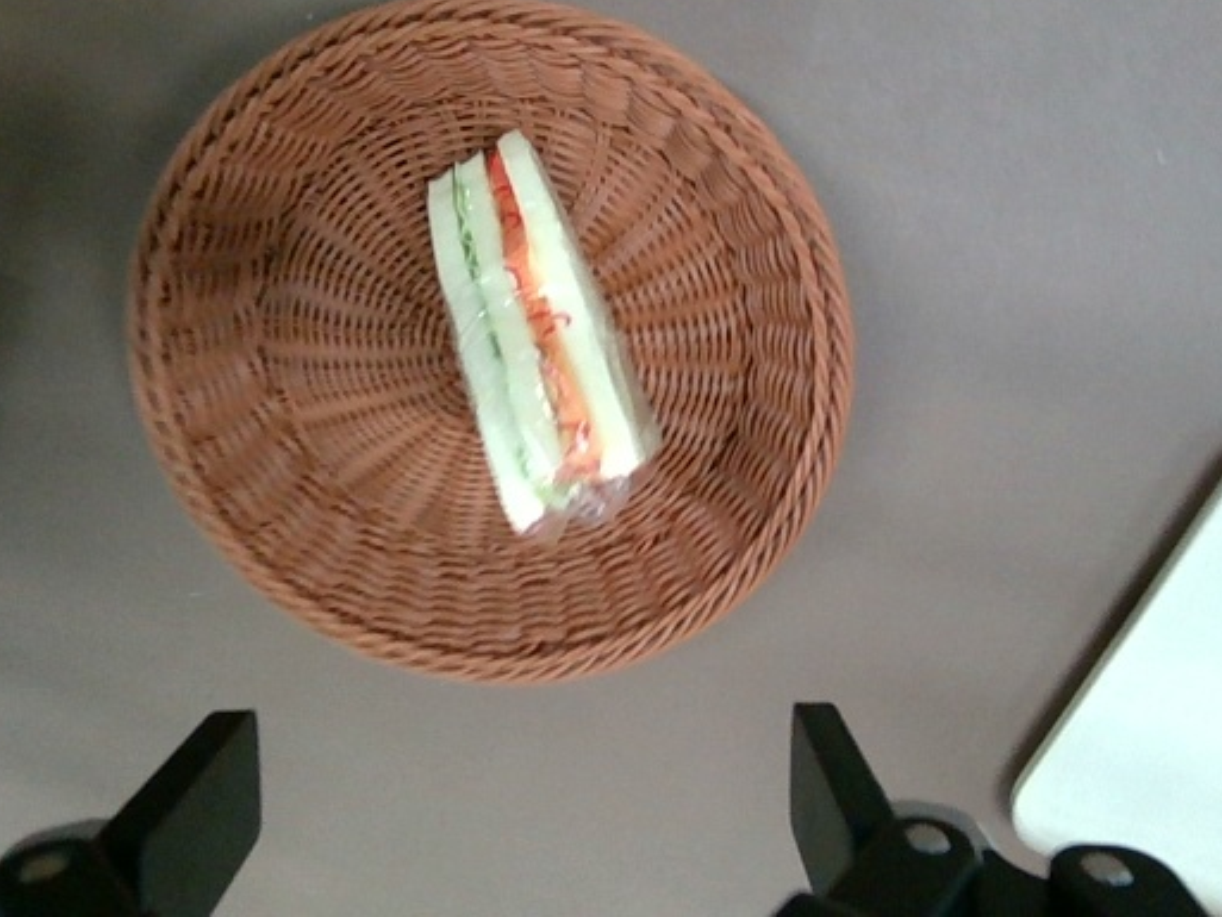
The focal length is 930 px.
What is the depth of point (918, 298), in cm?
42.2
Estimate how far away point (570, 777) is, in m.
0.505
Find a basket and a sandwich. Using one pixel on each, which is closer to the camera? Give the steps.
Basket: pixel (275, 465), depth: about 41.9 cm
Sandwich: pixel (532, 332), depth: about 32.5 cm
Depths: 32.5 < 41.9
Answer: sandwich
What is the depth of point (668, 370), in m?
0.413
